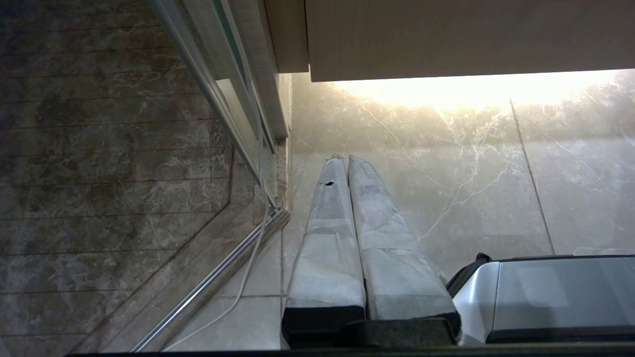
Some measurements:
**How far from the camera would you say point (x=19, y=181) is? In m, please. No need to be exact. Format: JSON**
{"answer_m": 0.70}

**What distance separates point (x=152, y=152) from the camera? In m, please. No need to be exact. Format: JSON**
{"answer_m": 0.73}

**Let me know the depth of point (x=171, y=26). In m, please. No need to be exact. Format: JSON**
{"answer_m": 0.21}

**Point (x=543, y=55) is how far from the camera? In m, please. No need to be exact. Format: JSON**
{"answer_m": 0.57}

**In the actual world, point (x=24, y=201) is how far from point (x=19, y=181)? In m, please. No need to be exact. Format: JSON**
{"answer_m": 0.05}

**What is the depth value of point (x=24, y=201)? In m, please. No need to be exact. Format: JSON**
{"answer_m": 0.69}

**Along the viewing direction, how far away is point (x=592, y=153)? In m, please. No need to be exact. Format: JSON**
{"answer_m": 0.75}

